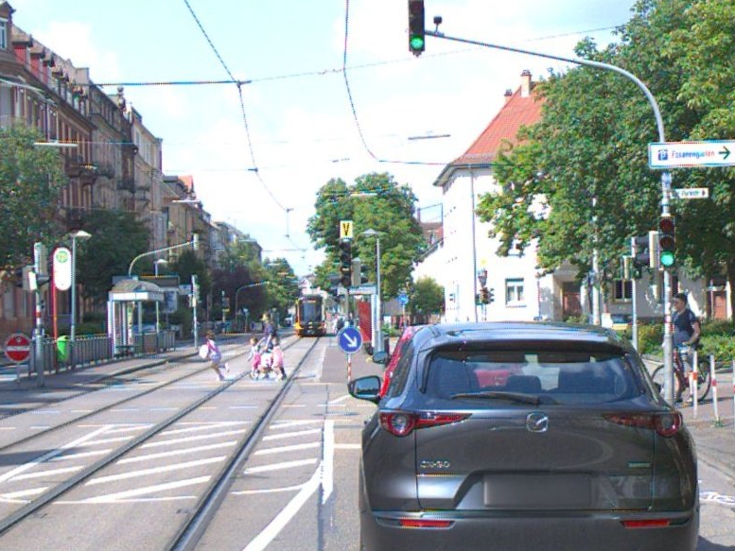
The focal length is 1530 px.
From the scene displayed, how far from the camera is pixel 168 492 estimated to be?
13850 mm

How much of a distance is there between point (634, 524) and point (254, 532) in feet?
15.9

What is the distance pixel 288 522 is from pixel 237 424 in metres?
11.1

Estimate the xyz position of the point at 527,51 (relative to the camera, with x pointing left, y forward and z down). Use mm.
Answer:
(-2647, 25242, -3538)

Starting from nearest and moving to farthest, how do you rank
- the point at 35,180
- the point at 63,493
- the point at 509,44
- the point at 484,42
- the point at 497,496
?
1. the point at 497,496
2. the point at 63,493
3. the point at 484,42
4. the point at 509,44
5. the point at 35,180

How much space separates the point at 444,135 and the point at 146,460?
143ft

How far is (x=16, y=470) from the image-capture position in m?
16.7

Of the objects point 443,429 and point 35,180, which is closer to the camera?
point 443,429

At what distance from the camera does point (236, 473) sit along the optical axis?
1568cm

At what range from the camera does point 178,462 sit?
661 inches

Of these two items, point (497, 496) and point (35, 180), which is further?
point (35, 180)

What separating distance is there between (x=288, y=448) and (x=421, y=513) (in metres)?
11.0

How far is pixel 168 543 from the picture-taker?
10642mm

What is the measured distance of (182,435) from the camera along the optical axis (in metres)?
20.9

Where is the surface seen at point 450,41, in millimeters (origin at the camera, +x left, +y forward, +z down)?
(-1375, 25258, -3684)

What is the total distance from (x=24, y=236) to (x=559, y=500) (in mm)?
69148

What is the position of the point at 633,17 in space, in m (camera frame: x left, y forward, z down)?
(-7.69, 43.96, -7.13)

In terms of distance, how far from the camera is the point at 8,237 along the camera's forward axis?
2734 inches

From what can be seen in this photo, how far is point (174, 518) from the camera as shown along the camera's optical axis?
39.6 ft

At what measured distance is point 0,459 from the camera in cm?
1792

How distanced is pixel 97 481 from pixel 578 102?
31911 millimetres

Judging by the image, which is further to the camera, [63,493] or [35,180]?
[35,180]

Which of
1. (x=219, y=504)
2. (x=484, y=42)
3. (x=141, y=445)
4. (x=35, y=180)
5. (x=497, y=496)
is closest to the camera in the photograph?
(x=497, y=496)
